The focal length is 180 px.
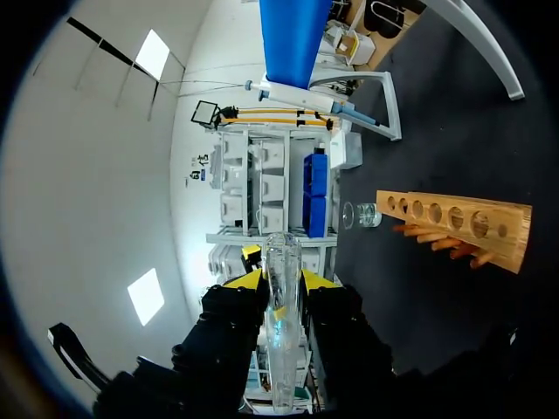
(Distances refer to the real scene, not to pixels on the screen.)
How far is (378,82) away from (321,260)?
6.089 ft

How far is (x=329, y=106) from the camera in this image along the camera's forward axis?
25.2 centimetres

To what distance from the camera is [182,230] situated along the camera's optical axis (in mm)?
2452

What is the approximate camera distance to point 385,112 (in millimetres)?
342

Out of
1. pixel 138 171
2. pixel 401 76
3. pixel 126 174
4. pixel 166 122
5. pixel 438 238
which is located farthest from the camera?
pixel 166 122

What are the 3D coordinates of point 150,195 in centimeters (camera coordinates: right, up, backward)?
(-171.4, 11.3, -193.3)

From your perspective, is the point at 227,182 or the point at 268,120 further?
the point at 227,182

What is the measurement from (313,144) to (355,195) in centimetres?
188.7

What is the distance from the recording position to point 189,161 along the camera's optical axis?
2338 millimetres

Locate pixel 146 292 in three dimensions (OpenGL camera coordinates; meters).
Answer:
(-1.694, -1.102, -1.605)

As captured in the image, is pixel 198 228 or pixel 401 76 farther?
pixel 198 228

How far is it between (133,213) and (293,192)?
2042 millimetres

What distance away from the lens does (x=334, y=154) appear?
562 millimetres

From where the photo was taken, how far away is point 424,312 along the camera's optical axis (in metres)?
0.20

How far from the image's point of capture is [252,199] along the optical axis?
7.377 ft

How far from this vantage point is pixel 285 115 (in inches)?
84.51

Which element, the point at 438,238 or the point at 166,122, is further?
the point at 166,122

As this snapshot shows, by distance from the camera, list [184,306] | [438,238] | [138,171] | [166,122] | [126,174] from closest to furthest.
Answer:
[438,238]
[126,174]
[138,171]
[166,122]
[184,306]

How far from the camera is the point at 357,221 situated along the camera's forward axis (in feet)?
1.30

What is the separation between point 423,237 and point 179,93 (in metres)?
3.27

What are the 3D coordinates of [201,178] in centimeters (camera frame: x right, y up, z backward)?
(-113.7, 35.2, -236.6)

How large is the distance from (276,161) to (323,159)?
1.510 ft

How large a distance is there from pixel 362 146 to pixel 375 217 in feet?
0.74
